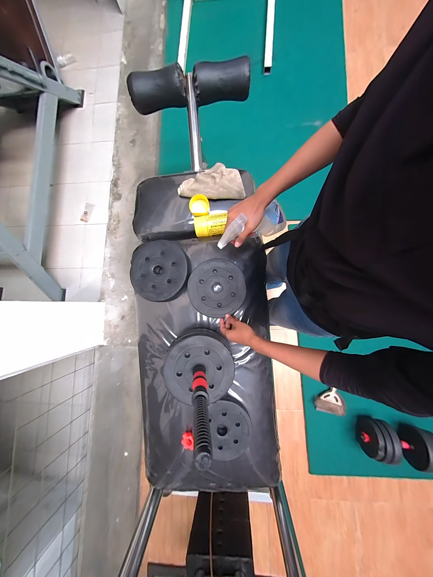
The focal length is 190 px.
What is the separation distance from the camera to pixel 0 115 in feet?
5.367

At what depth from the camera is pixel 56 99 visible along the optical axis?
4.939 feet

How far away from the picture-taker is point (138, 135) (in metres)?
1.340

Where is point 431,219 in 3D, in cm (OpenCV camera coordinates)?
(17.0, -5.5, 14.8)

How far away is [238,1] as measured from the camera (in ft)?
4.353

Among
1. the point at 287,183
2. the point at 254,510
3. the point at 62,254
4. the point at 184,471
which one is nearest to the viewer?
the point at 287,183

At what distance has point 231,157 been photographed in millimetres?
1403

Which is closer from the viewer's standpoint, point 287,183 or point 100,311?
point 287,183

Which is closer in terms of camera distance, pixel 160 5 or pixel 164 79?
pixel 164 79

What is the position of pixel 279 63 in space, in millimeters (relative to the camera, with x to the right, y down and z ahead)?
(418, -1496, 1241)

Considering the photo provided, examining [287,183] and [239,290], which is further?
[239,290]

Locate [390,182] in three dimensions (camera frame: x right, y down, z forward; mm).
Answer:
(160, -97, 171)

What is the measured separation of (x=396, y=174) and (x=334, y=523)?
5.951 ft

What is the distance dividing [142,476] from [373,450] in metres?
1.328

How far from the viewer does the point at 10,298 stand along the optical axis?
1.457 meters

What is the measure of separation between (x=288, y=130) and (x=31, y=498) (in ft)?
10.380

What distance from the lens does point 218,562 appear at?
563 millimetres

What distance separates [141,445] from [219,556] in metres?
0.798

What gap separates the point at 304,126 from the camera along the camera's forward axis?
52.00 inches

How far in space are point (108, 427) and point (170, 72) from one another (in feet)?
5.969

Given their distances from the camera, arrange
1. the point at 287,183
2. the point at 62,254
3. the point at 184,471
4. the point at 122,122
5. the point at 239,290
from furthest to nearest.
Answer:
the point at 62,254 → the point at 122,122 → the point at 184,471 → the point at 239,290 → the point at 287,183

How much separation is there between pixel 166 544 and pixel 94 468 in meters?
0.619

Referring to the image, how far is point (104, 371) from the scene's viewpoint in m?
1.233
